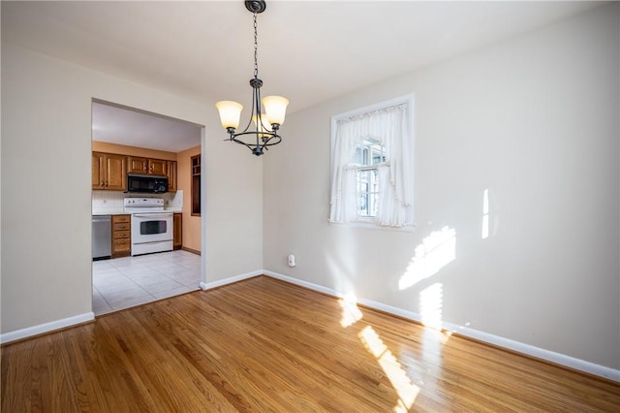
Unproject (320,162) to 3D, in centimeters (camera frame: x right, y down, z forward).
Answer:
(14, -60, 349)

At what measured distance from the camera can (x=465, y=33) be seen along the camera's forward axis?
81.6 inches

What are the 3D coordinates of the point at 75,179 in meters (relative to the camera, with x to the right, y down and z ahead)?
(-2.34, -0.27, 2.56)

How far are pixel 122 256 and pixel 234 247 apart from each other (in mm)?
3568

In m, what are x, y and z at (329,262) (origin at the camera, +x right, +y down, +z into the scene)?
(0.26, 0.74, 3.40)

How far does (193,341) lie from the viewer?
2240mm

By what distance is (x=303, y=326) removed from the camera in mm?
2541

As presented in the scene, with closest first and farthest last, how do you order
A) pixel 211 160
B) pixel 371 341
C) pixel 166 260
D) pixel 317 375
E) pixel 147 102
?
1. pixel 317 375
2. pixel 371 341
3. pixel 147 102
4. pixel 211 160
5. pixel 166 260

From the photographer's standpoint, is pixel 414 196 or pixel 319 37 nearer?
pixel 319 37

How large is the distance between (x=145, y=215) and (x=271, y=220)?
364cm

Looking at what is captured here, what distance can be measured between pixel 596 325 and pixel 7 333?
464 centimetres

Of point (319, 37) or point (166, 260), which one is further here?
point (166, 260)

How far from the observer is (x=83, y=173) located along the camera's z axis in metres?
2.61

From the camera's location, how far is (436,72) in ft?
8.23

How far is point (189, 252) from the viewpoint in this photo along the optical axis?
630cm

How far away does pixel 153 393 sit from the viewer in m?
1.63

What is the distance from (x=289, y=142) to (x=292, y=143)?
0.24 ft

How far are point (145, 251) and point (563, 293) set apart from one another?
6.96m

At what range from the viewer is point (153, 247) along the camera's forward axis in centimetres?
606

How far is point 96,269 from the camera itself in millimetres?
4680

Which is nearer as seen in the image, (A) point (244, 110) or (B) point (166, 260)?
(A) point (244, 110)

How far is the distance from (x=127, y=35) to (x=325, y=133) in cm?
220

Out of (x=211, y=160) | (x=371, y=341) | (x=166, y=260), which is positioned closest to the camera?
(x=371, y=341)
